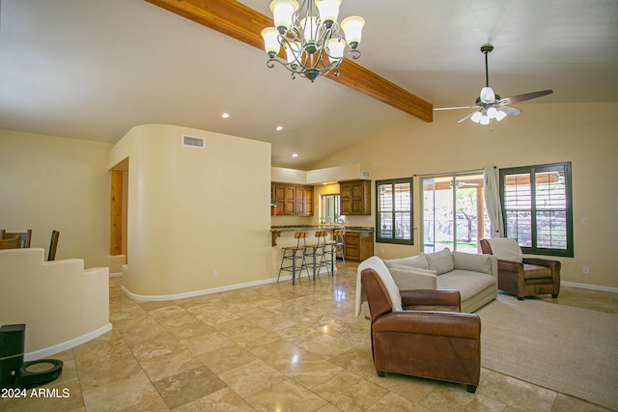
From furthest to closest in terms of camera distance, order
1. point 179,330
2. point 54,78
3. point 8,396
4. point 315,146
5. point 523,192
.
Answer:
point 315,146 → point 523,192 → point 54,78 → point 179,330 → point 8,396

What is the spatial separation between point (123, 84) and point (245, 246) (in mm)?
3308

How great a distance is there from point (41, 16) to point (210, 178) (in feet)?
9.02

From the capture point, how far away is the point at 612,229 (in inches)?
200

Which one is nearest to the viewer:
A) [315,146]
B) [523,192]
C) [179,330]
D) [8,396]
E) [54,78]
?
[8,396]

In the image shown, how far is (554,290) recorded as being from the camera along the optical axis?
15.3 ft

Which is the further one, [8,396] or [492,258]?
[492,258]

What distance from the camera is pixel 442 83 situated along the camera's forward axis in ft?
18.4

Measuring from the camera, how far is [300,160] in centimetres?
979

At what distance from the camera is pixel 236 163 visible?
5414mm

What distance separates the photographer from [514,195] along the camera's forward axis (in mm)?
6129

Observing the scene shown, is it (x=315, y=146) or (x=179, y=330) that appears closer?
(x=179, y=330)

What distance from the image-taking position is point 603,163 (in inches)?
204

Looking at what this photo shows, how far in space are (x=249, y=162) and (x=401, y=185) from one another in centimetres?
438

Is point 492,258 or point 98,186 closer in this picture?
point 492,258

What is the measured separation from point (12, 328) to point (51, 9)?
3352mm

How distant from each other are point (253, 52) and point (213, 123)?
221cm

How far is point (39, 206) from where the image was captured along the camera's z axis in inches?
232

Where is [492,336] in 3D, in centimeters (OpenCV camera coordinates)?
(203, 144, 327)

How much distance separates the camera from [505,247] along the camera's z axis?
16.7ft

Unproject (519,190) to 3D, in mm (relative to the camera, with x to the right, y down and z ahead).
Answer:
(4323, -317, 6059)

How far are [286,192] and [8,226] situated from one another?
21.2ft

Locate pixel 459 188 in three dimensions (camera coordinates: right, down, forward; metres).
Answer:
(3.61, -0.42, 7.10)
